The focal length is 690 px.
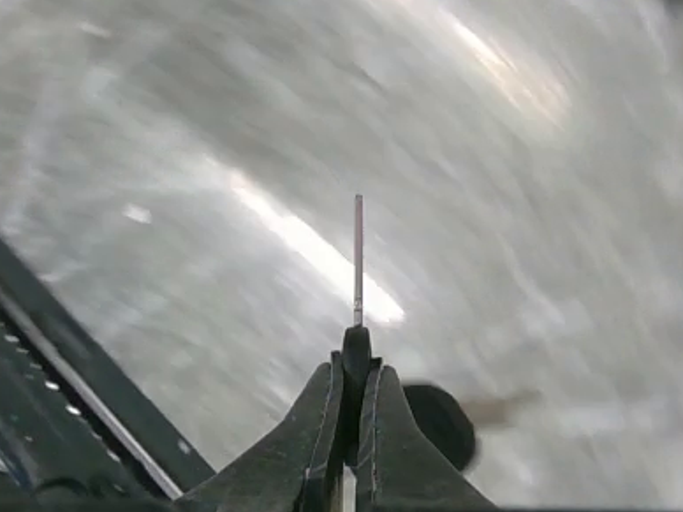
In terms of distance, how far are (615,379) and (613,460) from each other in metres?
0.034

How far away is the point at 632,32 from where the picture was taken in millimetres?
279

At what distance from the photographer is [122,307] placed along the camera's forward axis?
1.258ft

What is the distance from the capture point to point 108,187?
15.36 inches

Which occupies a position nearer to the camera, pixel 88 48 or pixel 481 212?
pixel 481 212

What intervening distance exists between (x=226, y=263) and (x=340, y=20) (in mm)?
131

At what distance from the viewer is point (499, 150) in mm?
300

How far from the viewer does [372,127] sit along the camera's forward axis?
1.067 feet

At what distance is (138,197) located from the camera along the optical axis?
38.1 centimetres

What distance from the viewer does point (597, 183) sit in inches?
11.09

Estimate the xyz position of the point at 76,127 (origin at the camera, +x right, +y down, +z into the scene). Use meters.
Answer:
(-0.148, -0.072, 0.401)

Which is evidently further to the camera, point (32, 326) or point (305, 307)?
point (32, 326)

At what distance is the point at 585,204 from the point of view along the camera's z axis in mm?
283

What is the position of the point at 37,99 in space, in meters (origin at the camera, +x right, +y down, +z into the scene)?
(-0.175, -0.090, 0.414)

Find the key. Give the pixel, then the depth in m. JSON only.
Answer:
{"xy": [358, 257], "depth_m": 0.325}

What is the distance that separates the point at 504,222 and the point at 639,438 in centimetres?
10.6

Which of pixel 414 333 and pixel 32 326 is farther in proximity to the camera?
pixel 32 326

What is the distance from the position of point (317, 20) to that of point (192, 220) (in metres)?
0.118
